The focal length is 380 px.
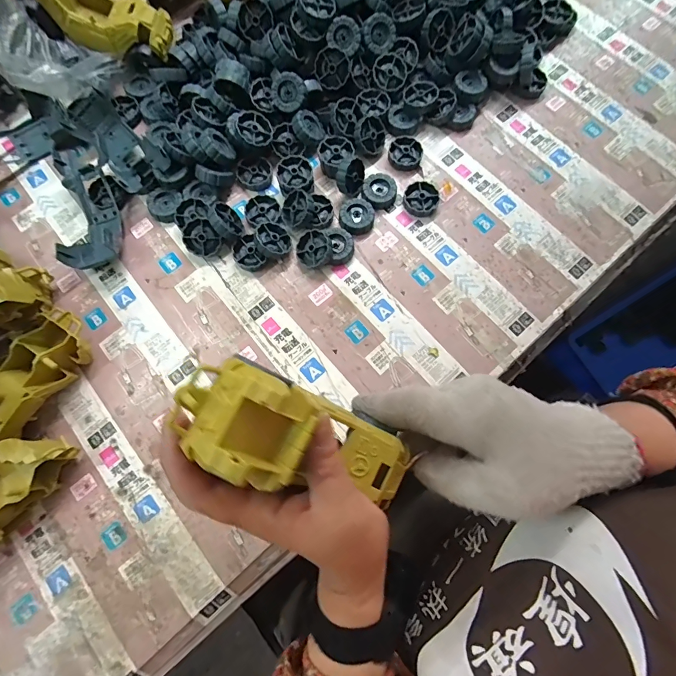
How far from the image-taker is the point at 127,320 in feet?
1.312

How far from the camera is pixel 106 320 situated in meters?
0.403

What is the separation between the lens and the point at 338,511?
0.721ft

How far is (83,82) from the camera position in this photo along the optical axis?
0.407 meters

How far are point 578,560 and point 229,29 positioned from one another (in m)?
0.609

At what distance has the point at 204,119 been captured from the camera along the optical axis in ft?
1.373

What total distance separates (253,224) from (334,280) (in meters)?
0.109

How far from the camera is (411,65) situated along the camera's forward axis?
450mm

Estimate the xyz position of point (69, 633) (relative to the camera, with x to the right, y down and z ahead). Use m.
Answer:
(-0.237, 0.260, 0.336)

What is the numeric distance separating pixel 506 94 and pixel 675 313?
1.015 metres

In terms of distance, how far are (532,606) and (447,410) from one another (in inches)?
5.55

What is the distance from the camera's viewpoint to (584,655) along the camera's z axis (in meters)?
0.210

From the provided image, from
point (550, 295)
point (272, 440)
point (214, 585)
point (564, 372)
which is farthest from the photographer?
point (564, 372)

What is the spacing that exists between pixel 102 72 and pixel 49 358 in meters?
0.323

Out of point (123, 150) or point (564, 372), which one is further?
point (564, 372)

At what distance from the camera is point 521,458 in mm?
229

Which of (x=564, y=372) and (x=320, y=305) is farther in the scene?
(x=564, y=372)

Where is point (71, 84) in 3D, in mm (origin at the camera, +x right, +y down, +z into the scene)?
(-281, -268, 403)

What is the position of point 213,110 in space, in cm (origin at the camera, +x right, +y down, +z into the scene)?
(-13.7, -25.1, 42.1)

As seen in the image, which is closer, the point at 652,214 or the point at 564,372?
the point at 652,214

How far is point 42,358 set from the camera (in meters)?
0.342

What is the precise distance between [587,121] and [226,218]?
0.436 metres

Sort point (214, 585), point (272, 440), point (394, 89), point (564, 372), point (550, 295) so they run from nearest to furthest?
point (272, 440) → point (214, 585) → point (550, 295) → point (394, 89) → point (564, 372)
